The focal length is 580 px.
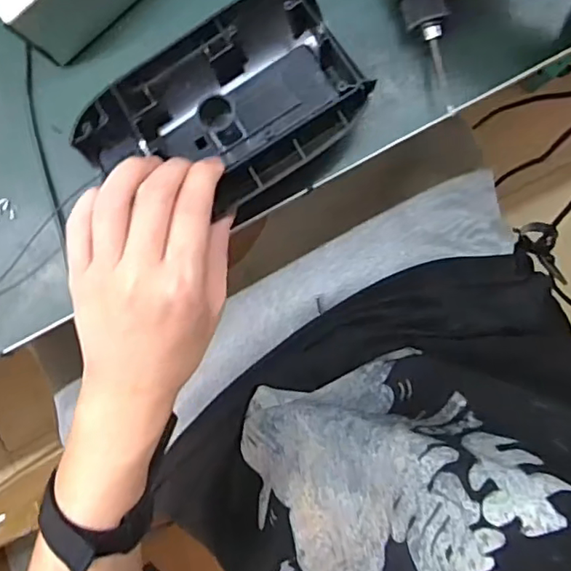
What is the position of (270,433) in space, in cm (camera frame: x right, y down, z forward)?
(-1.3, 11.6, 46.8)

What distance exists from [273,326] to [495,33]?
299mm

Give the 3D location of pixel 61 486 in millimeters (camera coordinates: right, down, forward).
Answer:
(-131, 117, 334)

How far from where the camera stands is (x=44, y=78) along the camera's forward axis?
1.144ft

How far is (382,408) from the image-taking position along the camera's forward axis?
41.7 centimetres

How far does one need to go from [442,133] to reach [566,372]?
27.1cm

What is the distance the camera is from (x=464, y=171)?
56.6 centimetres

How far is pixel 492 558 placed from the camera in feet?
0.851

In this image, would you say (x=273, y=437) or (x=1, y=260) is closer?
(x=1, y=260)

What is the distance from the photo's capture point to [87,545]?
12.90 inches

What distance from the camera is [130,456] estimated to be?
0.317 meters

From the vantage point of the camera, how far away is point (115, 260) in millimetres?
275

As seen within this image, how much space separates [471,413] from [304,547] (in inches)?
5.47

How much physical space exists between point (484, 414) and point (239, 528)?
0.246 metres

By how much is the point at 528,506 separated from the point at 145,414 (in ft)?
0.610

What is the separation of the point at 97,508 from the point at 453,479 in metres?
0.191

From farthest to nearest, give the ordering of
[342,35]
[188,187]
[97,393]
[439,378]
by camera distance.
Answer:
[439,378] → [342,35] → [97,393] → [188,187]

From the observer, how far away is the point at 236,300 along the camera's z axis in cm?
54.6

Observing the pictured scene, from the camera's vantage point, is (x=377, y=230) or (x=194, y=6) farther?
(x=377, y=230)

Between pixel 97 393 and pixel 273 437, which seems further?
pixel 273 437

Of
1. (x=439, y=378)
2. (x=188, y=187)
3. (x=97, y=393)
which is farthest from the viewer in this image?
(x=439, y=378)

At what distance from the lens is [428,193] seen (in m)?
0.539

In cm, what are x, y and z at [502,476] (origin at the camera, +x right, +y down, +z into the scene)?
(9.9, 8.8, 28.5)
